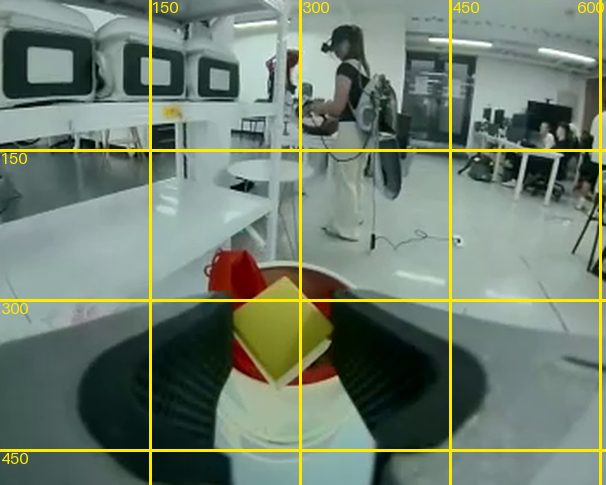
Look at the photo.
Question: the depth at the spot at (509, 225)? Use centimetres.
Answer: 252

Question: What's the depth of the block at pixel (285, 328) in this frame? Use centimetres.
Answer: 12

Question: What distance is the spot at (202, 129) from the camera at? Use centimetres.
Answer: 122

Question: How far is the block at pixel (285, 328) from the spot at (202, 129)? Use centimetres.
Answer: 136

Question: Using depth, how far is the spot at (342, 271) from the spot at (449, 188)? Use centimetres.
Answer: 272

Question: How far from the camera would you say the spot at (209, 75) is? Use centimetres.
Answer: 75

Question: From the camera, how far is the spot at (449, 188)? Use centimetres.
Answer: 356

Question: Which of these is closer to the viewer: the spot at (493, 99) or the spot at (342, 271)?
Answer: spot at (342, 271)

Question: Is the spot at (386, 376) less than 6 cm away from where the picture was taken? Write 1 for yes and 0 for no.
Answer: 0

